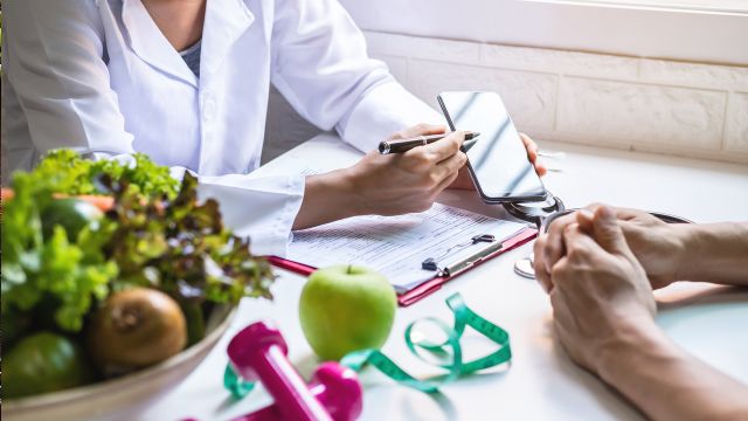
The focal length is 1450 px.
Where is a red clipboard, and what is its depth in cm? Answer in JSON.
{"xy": [427, 284], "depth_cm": 139.0}
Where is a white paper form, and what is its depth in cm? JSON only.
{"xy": [397, 241], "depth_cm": 149.3}
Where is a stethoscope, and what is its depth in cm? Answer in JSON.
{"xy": [549, 215], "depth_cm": 148.2}
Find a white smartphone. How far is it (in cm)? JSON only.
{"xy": [492, 147], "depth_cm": 163.0}
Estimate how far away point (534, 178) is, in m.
1.617
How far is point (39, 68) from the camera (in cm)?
158.1
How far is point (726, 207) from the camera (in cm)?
161.0
